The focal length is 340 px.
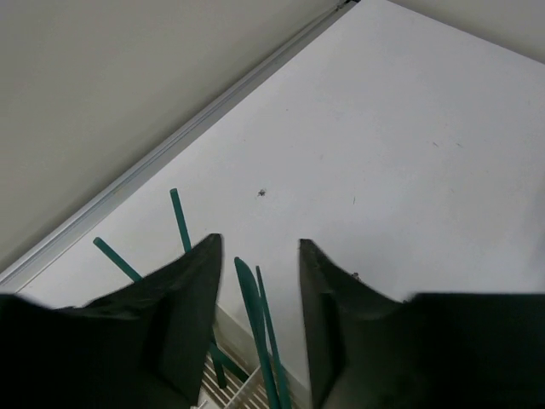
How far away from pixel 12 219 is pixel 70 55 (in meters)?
0.219

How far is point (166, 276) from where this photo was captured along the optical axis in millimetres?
96

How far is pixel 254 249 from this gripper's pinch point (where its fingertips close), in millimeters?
294

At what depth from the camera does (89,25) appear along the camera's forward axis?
354 mm

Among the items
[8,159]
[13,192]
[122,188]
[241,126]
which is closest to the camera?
[8,159]

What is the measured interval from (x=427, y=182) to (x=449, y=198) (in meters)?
0.037

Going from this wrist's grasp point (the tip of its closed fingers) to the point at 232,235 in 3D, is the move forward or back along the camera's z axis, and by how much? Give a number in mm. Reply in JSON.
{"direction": "forward", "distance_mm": 301}

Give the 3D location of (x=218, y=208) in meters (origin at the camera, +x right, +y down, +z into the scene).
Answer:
(-0.076, 0.001, 0.471)

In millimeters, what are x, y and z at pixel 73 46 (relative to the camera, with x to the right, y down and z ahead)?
(-213, -172, 354)

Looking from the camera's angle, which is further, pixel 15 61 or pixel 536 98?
pixel 536 98

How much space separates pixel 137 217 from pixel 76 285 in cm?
11.4

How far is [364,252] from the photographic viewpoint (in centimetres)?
43.5

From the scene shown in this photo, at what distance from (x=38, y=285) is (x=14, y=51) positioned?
0.275 m

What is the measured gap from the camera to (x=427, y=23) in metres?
0.660

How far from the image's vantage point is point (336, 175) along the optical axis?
492mm

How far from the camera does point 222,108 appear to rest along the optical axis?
565 millimetres

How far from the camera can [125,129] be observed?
1.564ft

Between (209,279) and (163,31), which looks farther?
(163,31)

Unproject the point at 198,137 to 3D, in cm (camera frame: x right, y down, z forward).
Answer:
(-11.8, -11.2, 53.4)

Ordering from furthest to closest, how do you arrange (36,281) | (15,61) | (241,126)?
(241,126) → (36,281) → (15,61)

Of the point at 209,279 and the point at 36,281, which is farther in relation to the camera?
the point at 36,281

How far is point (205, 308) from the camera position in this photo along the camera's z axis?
11.2 cm

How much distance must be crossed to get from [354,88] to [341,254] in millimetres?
308

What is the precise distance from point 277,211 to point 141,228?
18.8 cm

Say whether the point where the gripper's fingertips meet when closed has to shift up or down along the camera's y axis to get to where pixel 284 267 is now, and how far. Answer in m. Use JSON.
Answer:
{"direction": "down", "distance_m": 0.060}

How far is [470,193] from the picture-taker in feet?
1.554

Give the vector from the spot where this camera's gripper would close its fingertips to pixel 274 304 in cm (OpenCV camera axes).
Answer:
(0.9, 10.1, 25.6)
